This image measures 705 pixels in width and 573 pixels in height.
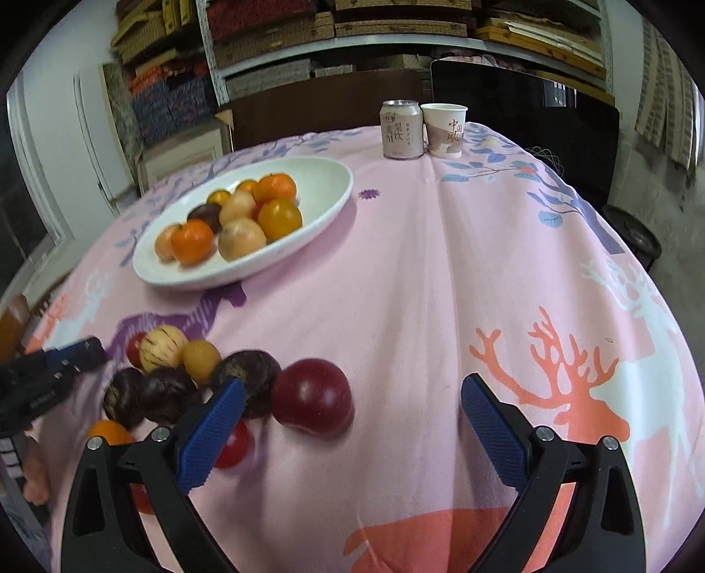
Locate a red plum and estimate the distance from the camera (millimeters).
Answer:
(312, 397), 110 millimeters

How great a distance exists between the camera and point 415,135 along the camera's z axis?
13.35 inches

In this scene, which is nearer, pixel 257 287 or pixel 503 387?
pixel 503 387

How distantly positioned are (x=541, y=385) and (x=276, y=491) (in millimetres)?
148

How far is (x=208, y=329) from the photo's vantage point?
0.18 metres

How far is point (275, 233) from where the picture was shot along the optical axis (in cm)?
21.2

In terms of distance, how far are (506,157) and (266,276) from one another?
0.39 metres

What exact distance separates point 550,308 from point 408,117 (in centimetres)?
32.0

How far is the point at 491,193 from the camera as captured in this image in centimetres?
26.0

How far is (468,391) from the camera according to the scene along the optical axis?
0.11 metres

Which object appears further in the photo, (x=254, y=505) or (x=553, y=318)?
(x=553, y=318)

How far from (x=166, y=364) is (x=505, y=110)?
9.325ft

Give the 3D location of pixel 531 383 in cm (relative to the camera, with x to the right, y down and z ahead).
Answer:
(9.4, 4.4, 11.7)

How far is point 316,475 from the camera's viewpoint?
11.2 cm

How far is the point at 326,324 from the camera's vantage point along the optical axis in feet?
0.58

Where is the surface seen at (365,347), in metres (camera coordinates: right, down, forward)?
(0.006, 0.028, 0.160)

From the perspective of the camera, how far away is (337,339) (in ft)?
0.55

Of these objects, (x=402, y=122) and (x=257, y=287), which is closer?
(x=257, y=287)
